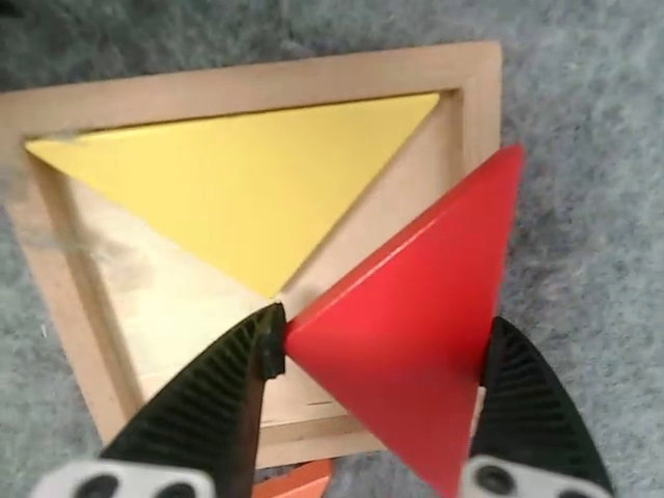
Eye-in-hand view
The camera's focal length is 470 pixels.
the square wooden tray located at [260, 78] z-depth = 0.109 m.
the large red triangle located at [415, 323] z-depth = 0.109 m.
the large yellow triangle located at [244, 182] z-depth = 0.117 m.
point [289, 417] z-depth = 0.156 m.
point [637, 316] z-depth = 0.160 m.
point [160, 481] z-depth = 0.070 m.
